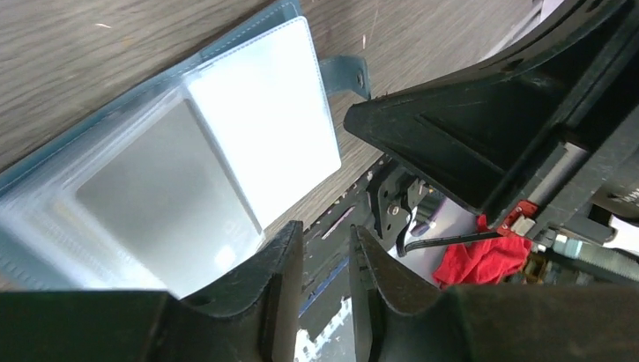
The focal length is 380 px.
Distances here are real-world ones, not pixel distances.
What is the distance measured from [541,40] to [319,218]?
16.9cm

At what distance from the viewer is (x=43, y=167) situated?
12.4 centimetres

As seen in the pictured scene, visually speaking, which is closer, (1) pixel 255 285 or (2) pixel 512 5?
(1) pixel 255 285

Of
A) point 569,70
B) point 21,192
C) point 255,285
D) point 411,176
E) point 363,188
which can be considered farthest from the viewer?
point 411,176

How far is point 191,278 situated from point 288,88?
0.097m

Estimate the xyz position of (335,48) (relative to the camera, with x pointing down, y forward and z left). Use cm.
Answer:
(-7.7, 22.1, -0.9)

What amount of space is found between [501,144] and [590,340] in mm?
146

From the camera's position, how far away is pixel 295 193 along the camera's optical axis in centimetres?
21.6

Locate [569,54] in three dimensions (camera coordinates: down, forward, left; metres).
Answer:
(-0.047, 0.137, -0.092)

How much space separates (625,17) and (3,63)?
19.6 cm

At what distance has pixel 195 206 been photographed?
6.31 inches

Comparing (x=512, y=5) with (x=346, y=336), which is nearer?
(x=346, y=336)

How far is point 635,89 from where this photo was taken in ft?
0.425

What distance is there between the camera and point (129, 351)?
0.031 m

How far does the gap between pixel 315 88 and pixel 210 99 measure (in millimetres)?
59

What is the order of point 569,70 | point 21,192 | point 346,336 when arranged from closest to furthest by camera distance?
point 21,192 → point 569,70 → point 346,336

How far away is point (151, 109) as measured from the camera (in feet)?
0.444

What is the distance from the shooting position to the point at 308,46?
18.1cm

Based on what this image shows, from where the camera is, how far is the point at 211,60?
151 millimetres

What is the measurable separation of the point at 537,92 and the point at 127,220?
6.37 inches

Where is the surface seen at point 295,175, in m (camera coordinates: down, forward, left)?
(-0.003, 0.210, 0.013)

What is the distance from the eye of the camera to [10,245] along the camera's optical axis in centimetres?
12.2

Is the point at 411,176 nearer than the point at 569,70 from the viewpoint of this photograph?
No
